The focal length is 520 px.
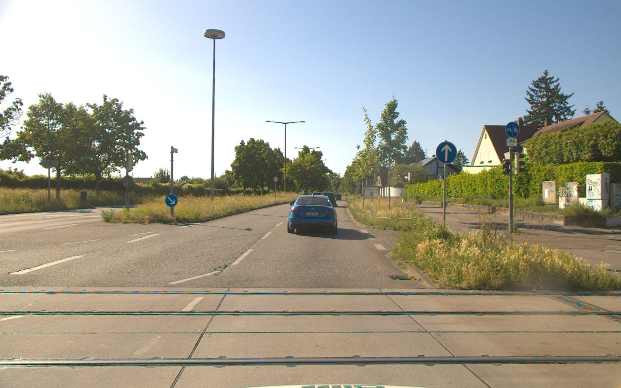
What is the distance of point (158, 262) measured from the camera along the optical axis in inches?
455

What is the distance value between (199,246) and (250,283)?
6.10m

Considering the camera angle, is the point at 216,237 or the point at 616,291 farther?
the point at 216,237

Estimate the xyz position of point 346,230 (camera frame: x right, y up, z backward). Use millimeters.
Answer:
(1302, -1585, -22119)

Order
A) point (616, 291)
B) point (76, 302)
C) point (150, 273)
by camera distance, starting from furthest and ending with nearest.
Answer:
point (150, 273)
point (616, 291)
point (76, 302)

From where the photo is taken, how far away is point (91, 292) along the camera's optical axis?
8.40 meters

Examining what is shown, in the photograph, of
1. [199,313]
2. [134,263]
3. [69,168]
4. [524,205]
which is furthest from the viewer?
[69,168]

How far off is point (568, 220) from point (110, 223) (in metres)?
20.3

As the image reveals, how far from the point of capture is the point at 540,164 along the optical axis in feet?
103

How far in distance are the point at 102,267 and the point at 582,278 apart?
928cm

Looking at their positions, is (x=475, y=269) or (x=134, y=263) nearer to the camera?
(x=475, y=269)

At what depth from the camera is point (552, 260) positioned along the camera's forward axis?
29.8 feet

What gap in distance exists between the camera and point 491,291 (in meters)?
8.83

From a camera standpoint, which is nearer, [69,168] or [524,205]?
[524,205]

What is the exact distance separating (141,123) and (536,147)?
166ft

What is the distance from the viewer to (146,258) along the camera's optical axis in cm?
1214

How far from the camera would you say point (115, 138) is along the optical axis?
61.8 m

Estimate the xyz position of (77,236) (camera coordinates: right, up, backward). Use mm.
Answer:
(-8004, -1474, -17519)

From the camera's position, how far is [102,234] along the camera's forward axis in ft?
60.6

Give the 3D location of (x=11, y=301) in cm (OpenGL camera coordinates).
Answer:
(-438, -152, -753)

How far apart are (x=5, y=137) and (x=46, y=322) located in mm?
46876

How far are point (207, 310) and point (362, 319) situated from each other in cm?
208

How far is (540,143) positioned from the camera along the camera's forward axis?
103 feet
